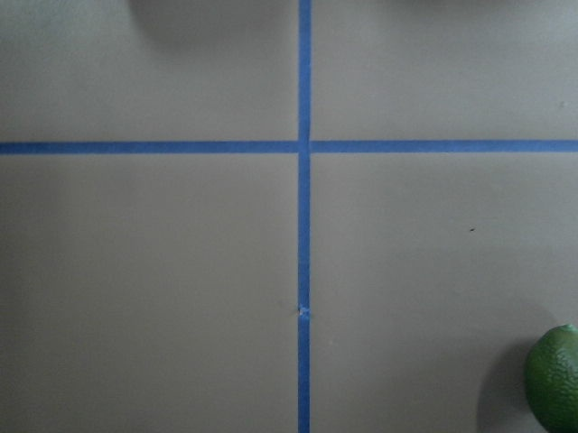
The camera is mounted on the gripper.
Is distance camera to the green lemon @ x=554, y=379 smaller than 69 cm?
yes
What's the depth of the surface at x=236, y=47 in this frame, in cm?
32.7
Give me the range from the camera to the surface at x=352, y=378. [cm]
35.0
